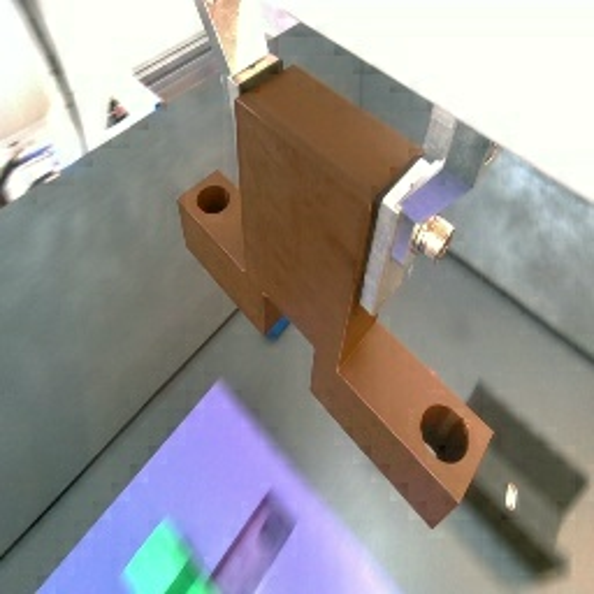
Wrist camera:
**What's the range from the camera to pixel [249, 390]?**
43.8 cm

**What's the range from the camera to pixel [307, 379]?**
44.6 cm

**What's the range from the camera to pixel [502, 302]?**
50.2 cm

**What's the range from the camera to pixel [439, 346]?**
46.9 cm

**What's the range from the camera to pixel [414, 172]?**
11.3 cm

